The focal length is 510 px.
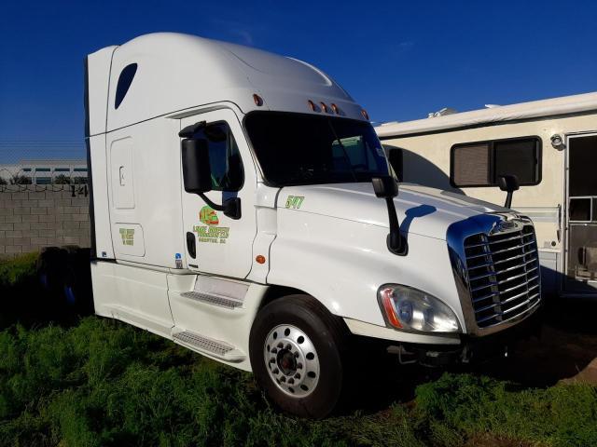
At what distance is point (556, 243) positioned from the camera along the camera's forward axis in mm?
6820

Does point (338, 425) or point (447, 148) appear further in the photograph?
point (447, 148)

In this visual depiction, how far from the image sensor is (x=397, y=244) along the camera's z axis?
352 cm

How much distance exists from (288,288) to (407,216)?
1100 mm

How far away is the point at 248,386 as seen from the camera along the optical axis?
4.40 metres

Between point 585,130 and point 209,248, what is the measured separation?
5101 millimetres

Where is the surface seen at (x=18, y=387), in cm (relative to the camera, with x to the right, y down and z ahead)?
(-228, 134, 416)

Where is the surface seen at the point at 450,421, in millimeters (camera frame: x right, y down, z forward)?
(1116, 1459, 3760)

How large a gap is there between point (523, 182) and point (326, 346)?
483 cm

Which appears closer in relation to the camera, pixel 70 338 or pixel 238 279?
pixel 238 279

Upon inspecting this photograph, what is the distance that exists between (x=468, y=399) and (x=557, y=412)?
25.1 inches

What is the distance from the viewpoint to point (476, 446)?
347cm

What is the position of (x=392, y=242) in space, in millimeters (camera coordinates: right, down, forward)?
(647, 132, 3525)

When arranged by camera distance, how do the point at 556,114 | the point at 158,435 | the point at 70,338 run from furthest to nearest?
1. the point at 556,114
2. the point at 70,338
3. the point at 158,435

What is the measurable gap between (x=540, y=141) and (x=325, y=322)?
4.88 meters

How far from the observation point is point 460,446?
11.4 feet

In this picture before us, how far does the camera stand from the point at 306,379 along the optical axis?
3773 millimetres

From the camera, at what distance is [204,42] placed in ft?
16.2

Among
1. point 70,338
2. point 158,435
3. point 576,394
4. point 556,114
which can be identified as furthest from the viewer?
point 556,114

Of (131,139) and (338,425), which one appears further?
(131,139)

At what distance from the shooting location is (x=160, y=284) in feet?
17.4

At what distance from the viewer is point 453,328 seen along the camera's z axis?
339 centimetres

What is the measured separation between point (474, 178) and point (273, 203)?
177 inches
